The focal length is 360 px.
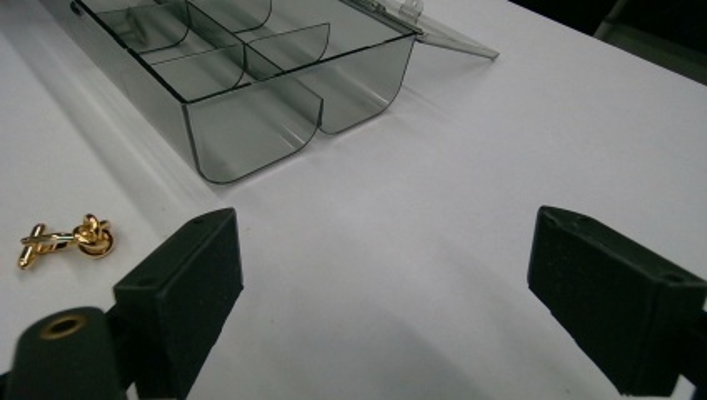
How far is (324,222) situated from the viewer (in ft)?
0.483

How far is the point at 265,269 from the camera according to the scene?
129 millimetres

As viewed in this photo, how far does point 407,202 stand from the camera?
0.162 m

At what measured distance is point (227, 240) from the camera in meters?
0.081

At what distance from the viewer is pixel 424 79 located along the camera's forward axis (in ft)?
0.794

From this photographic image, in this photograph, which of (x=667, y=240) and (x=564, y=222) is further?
(x=667, y=240)

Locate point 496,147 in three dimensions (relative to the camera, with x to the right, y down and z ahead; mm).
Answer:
(81, -30, 203)

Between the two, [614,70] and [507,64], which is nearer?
[507,64]

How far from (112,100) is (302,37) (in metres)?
0.105

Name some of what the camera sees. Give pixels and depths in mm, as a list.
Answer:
- gold cufflink [70,239]: 117 mm

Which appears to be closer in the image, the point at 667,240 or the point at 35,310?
the point at 35,310

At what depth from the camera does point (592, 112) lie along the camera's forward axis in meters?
0.249

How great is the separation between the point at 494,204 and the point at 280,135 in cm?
10.3

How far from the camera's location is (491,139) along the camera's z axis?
0.207 m

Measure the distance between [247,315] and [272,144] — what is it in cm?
7.2

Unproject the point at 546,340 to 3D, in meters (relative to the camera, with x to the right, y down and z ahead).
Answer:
(0.069, 0.049, 0.127)

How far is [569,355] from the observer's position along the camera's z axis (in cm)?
12.5

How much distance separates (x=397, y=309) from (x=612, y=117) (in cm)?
22.7
